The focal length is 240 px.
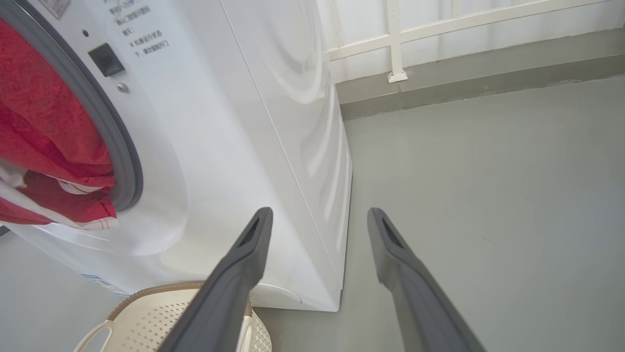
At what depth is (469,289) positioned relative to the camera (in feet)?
1.307

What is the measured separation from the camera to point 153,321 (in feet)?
1.420

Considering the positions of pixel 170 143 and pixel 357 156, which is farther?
pixel 357 156

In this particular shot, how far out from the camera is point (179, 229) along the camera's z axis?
1.066 feet

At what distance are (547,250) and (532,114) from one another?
0.484 meters

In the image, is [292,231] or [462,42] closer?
[292,231]

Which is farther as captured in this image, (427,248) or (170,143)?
(427,248)

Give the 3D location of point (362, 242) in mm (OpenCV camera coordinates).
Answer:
(112, 150, 532)

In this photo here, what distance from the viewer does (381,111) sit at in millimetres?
924

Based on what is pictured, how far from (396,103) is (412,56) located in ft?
0.812

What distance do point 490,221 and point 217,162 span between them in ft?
1.751

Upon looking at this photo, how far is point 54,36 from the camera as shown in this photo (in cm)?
18.2

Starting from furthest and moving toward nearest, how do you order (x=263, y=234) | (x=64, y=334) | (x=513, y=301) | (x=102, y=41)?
(x=64, y=334) > (x=513, y=301) > (x=102, y=41) > (x=263, y=234)

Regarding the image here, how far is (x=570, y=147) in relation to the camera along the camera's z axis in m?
0.556

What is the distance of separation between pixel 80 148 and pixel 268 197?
20.9cm

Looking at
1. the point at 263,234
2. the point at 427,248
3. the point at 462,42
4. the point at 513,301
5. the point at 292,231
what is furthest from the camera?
the point at 462,42

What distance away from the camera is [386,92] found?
90.2 centimetres

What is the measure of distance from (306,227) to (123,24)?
25.5 centimetres

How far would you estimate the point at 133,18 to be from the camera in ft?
0.485

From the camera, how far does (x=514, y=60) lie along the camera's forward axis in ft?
2.701

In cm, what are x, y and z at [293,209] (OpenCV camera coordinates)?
(-2.1, 3.9, 27.4)

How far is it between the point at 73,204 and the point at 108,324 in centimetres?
26.0

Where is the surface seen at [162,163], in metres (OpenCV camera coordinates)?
(-0.161, -0.013, 0.256)
